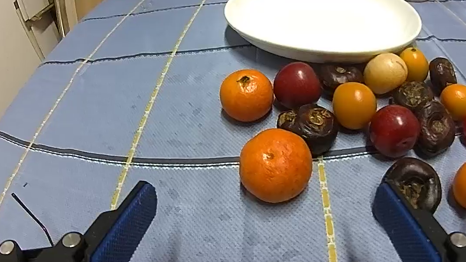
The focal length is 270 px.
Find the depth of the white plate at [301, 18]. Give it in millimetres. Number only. 356
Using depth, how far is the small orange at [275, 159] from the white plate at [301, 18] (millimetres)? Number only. 260
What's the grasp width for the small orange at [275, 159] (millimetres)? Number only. 44
